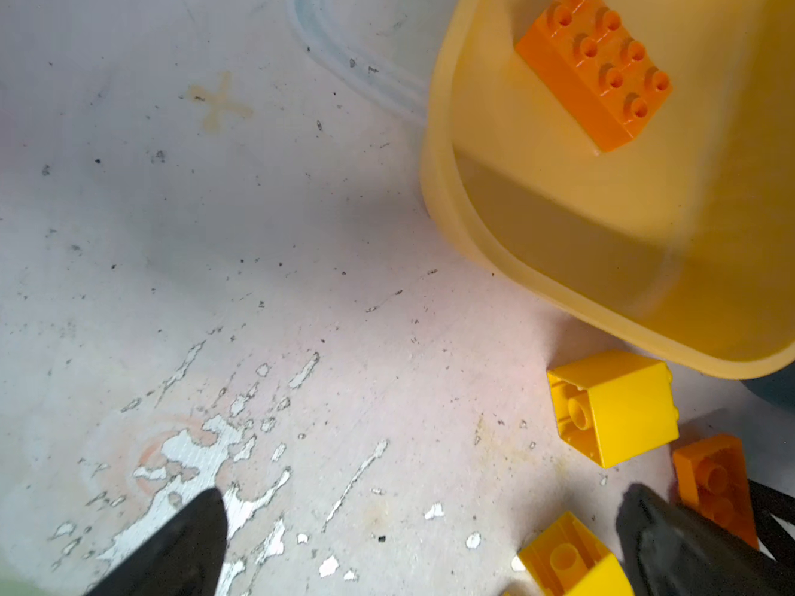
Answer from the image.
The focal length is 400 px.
quick one: does the yellow container located at 794,191 move right or left to get to the orange lego located at 595,65?

Left.

Moving the orange lego located at 595,65 toward the yellow container located at 794,191: up or down, as seen in the picture?

Down.

